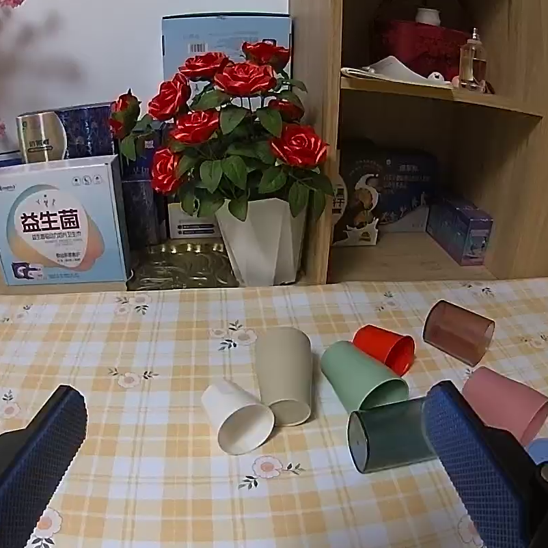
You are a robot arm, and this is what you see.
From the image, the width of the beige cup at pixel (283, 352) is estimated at 0.062 m.
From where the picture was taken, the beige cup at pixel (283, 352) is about 0.481 m away.
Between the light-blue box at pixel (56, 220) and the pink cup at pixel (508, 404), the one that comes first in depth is the pink cup.
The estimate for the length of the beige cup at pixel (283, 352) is 0.119 m.
